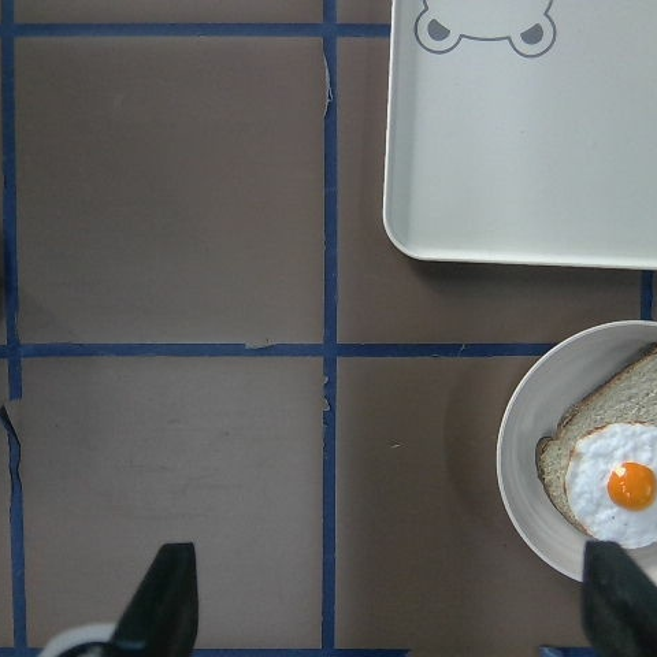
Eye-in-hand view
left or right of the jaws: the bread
right
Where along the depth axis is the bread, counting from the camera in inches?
~18.2 inches
